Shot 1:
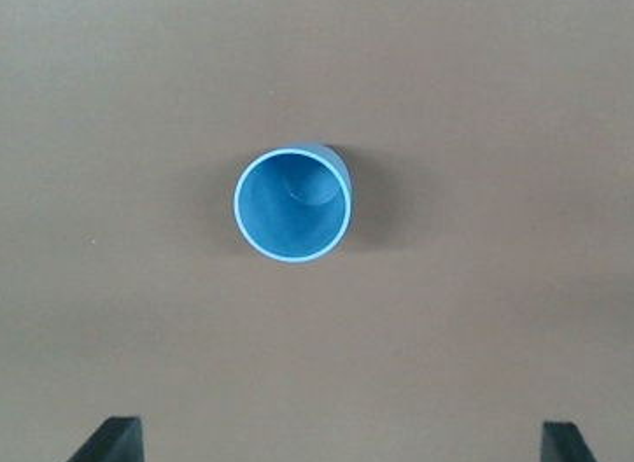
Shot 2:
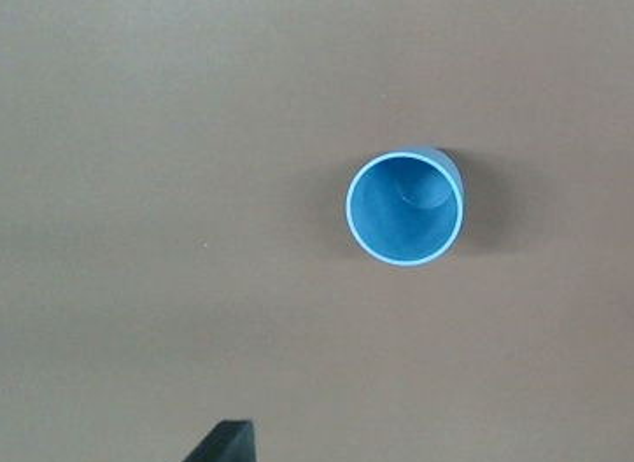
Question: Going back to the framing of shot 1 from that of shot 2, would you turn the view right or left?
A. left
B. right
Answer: B. right

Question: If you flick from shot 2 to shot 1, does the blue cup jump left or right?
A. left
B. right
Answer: A. left

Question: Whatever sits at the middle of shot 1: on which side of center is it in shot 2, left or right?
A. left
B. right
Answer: B. right

